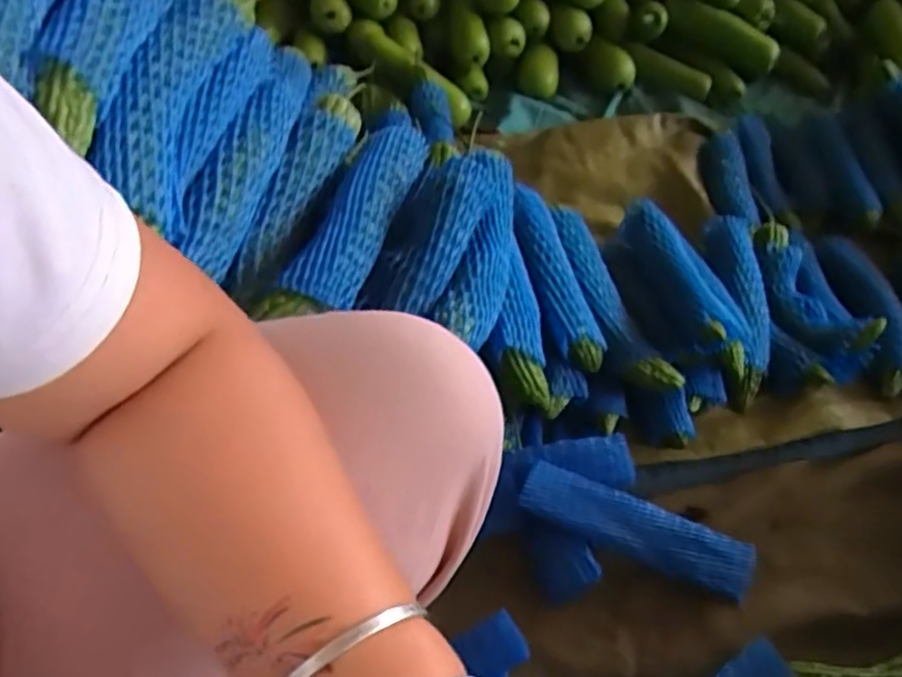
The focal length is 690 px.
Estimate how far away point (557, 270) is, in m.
0.762
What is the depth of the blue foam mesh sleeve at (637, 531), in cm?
68.4
